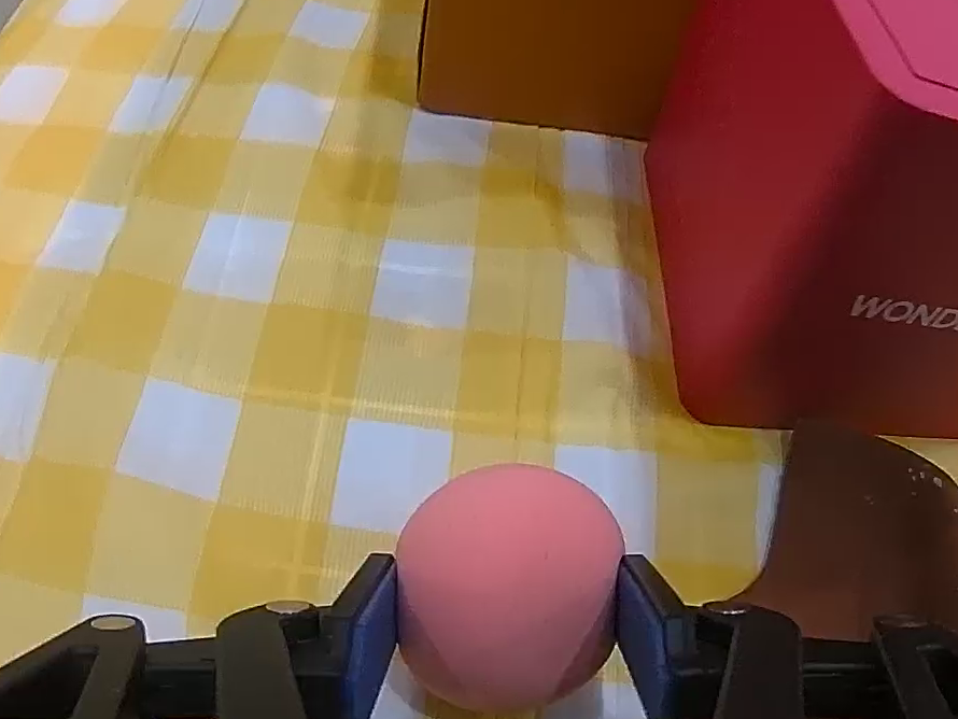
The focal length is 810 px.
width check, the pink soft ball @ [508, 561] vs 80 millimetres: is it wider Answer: no
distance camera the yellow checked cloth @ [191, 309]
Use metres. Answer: around 0.211 metres
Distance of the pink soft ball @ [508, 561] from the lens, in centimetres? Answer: around 13.3 centimetres
